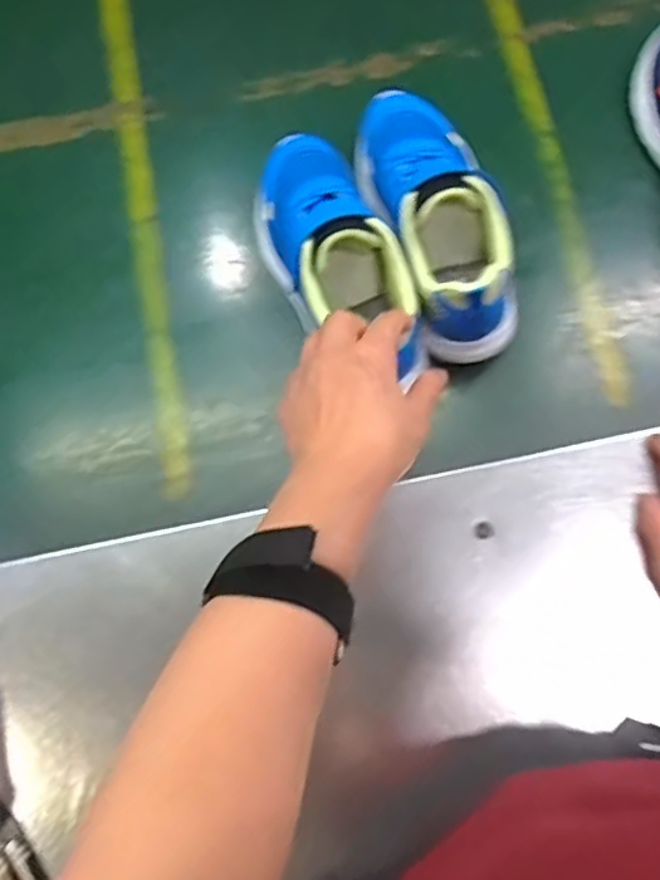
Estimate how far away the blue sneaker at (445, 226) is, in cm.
56.7
